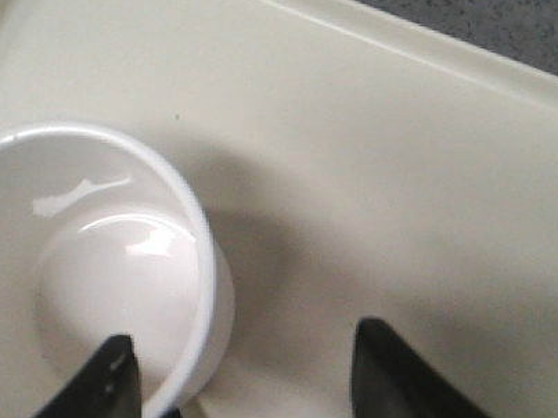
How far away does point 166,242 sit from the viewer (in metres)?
0.271

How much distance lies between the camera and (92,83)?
293mm

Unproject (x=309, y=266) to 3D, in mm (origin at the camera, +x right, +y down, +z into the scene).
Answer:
(12, 23, 271)

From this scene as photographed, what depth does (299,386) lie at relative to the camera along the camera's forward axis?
26.2cm

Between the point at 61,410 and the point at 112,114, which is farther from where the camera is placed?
the point at 112,114

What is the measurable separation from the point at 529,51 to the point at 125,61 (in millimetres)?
171

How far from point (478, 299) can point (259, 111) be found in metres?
0.115

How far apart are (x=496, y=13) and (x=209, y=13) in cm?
12.3

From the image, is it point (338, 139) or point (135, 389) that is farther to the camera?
point (338, 139)

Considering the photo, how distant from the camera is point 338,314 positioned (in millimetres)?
267

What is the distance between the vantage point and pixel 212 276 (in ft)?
0.610

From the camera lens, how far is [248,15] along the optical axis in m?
0.296

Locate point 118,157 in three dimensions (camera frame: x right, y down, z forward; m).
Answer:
(-0.049, -0.016, 0.206)

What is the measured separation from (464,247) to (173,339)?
119 millimetres

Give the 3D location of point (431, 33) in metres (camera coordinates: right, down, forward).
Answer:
(0.062, -0.071, 0.280)

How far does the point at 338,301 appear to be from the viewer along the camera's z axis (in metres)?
0.268

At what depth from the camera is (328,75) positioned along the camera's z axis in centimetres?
28.9

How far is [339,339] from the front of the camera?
0.870 feet

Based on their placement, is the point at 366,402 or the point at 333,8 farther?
the point at 333,8

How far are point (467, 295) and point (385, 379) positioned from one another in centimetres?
18.3

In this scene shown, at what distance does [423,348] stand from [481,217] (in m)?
0.056
